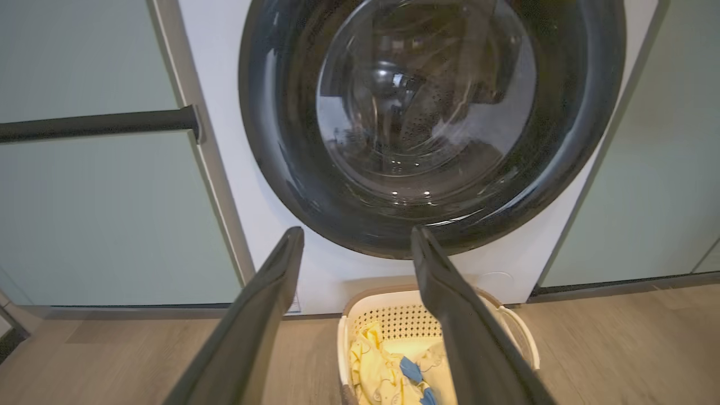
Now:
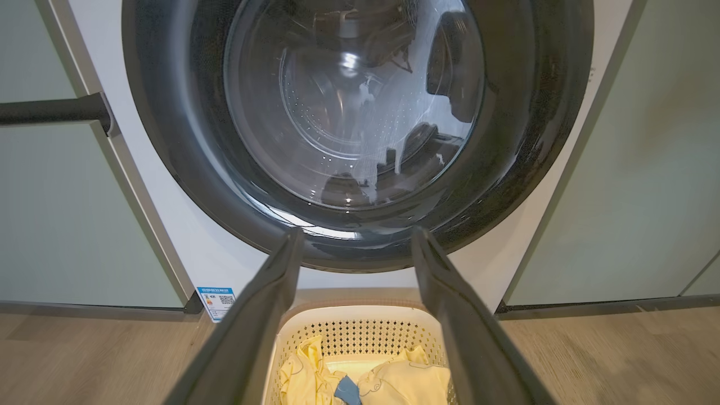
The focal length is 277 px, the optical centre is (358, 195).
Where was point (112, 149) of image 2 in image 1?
[200, 155]
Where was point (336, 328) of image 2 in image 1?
[392, 313]
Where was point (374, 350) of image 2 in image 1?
[425, 332]
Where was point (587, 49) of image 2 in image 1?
[621, 63]
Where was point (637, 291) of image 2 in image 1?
[655, 270]
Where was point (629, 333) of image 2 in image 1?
[649, 309]
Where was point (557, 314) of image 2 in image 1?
[583, 296]
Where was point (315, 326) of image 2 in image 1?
[373, 312]
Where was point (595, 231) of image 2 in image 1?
[620, 215]
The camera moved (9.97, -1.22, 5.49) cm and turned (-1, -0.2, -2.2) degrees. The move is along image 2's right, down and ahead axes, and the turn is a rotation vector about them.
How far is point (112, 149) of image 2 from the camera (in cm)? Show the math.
Same point in image 1: (200, 155)
Lens distortion: too large to triangulate
Estimated depth ≈ 35.8 cm
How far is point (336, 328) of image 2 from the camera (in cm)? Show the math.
Same point in image 1: (392, 313)
Lens distortion: small
With the camera's turn undone = (392, 313) rotated by (1, 0.2, 2.2) degrees = (388, 309)
Disparity in x = 388 − 336 = 52 px
Pixels from centre = 388 − 358 = 30 px
Depth = (focal length × move right − pixels from centre × move ahead) / disparity = (277 × 9.97 − 30 × 5.49) / 52 = (2761.69 − 164.7) / 52 = 2596.99 / 52 = 49.9 cm
